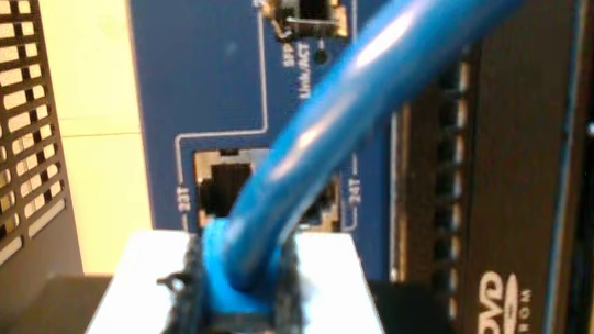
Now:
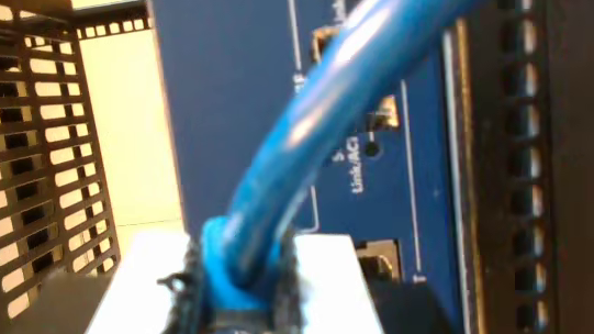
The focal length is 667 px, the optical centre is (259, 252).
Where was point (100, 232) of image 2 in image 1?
[48, 157]
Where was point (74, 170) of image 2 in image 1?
[22, 93]
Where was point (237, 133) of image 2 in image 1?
[196, 34]
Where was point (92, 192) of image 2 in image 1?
[40, 116]
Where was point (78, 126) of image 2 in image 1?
[27, 46]
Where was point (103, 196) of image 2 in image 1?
[52, 119]
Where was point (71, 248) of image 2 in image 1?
[19, 174]
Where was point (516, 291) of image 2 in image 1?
[436, 196]
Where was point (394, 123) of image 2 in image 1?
[343, 33]
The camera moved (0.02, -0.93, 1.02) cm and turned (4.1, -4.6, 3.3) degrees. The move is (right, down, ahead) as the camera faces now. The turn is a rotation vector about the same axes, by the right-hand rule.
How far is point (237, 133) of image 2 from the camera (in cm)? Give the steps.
Match in image 1: (196, 34)
Lens distortion: small
Without the rotation = (196, 34) rotated by (-4.1, 4.6, -3.3) degrees = (240, 89)
Disparity in y = 89 − 133 = -44 px
Pixels from centre = 89 − 252 = -163 px
Depth = (focal length × move down − pixels from centre × move ahead) ÷ disparity = (667 × (-0.93) − (-163) × 1.02) ÷ (-44) = (-620.31 − (-166.26)) ÷ (-44) = -454.05 ÷ (-44) = 10.3 cm
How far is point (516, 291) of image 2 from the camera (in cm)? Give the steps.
Match in image 1: (436, 196)
Lens distortion: small
Without the rotation = (436, 196) rotated by (-4.1, 4.6, -3.3) degrees = (492, 231)
Disparity in y = 231 − 291 = -60 px
Pixels from centre = 231 − 252 = -21 px
Depth = (focal length × move down − pixels from centre × move ahead) ÷ disparity = (667 × (-0.93) − (-21) × 1.02) ÷ (-60) = (-620.31 − (-21.42)) ÷ (-60) = -598.89 ÷ (-60) = 10.0 cm
